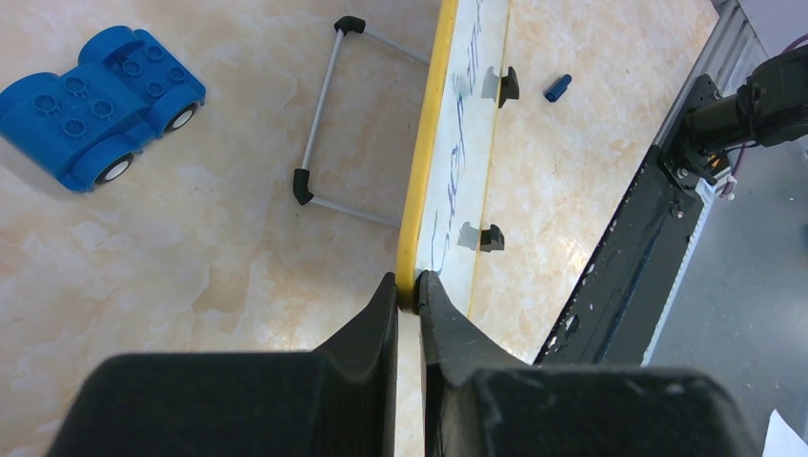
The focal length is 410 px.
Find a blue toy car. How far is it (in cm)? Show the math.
Pixel: (100, 100)
Opposite edges: (30, 157), (167, 50)
Size in pixels = √((167 − 30)² + (157 − 50)²) = 174 px
Real size ≈ 9.4 cm
Distance = focal length × real size / size in pixels = 410 × 9.4 / 174 = 22.1 cm
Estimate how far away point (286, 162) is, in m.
0.29
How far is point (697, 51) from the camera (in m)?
0.60
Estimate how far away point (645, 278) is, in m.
0.47
